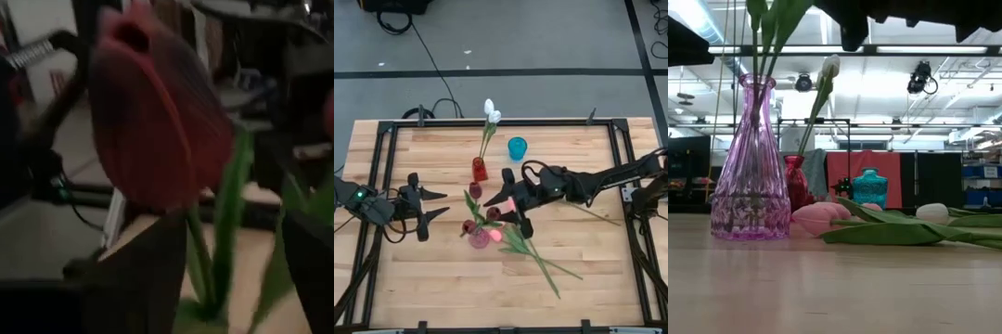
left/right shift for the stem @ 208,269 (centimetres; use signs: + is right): -1.1
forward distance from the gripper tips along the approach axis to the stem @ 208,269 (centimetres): 1.3
